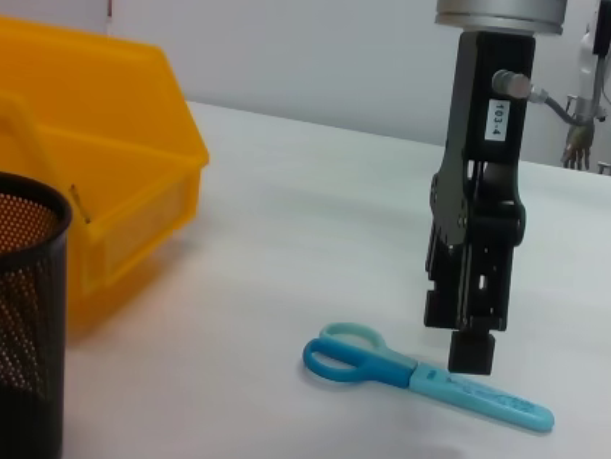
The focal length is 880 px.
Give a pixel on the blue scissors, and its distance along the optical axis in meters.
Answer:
(424, 379), 0.429 meters

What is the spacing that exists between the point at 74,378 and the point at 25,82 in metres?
0.208

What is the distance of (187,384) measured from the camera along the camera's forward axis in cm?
41.9

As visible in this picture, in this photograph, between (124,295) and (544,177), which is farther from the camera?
(544,177)

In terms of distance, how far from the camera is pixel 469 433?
1.333ft

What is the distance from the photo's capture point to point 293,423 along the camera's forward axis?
1.311 ft

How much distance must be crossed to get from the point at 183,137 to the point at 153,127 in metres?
0.019

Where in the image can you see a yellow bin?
(55, 148)

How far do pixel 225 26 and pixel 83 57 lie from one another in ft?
1.130

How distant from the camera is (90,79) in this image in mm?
527

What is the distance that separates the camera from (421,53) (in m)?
0.823

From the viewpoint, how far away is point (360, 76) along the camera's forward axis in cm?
84.3

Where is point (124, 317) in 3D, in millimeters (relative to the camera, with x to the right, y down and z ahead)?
(-94, 46, 470)

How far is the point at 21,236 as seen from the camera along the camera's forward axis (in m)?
0.355

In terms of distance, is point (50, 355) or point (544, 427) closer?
point (50, 355)

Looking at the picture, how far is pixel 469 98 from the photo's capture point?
33.7 centimetres

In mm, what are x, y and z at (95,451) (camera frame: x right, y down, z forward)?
(-85, 90, 369)

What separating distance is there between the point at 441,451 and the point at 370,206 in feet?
0.946

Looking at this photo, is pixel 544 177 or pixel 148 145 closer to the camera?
pixel 148 145
